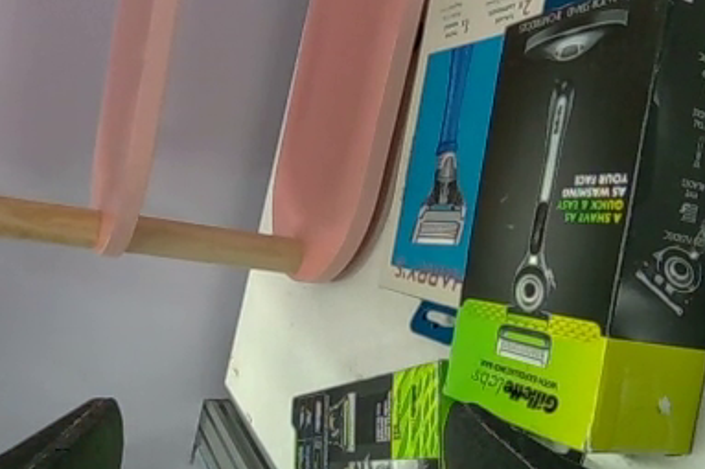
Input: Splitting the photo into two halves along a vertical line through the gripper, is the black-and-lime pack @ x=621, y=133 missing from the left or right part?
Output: left
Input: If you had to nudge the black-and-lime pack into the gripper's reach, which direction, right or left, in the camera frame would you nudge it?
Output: left
